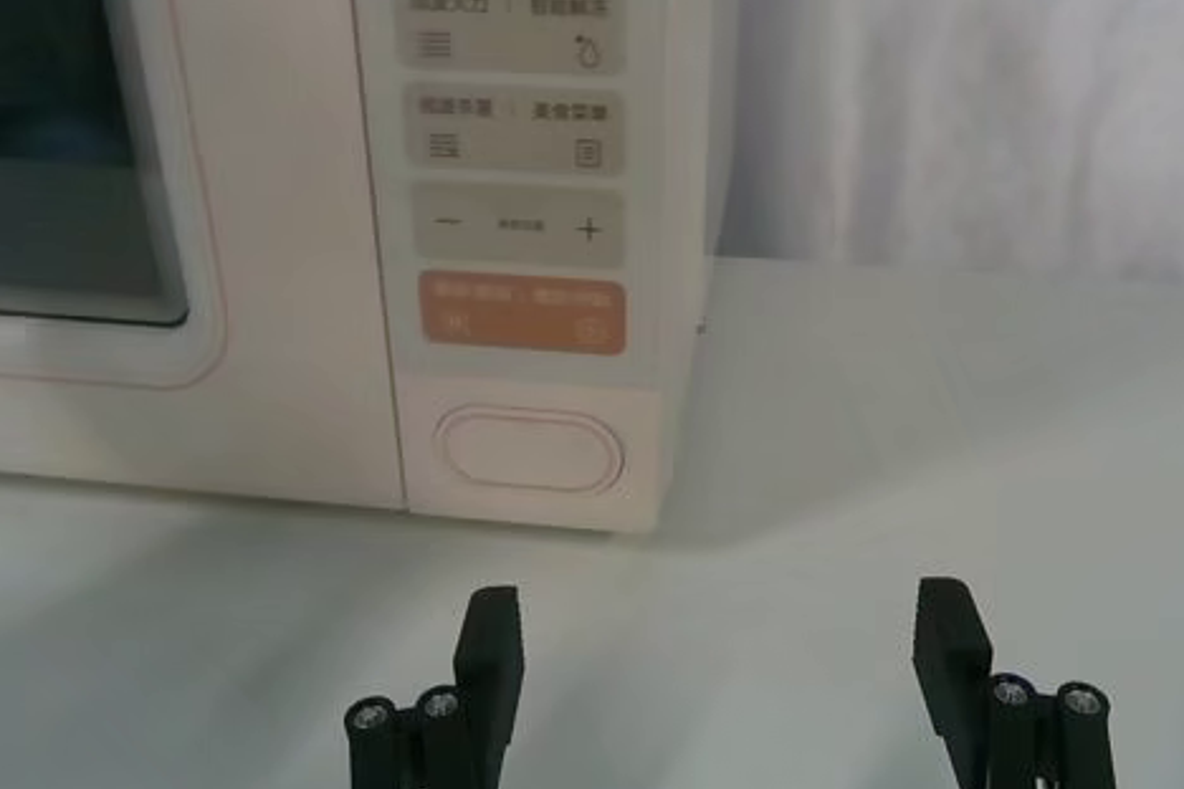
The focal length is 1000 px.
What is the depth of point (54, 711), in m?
0.26
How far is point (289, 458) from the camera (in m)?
0.31
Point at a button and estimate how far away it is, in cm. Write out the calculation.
Location: (497, 446)
Endpoints: (435, 440), (624, 458)
Size in pixels = sqrt((624 - 435)^2 + (458 - 440)^2) = 190 px
Real size: about 5.8 cm
Distance = focal length * real size / size in pixels = 1000 * 5.8 / 190 = 30.5 cm
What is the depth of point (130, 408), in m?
0.31
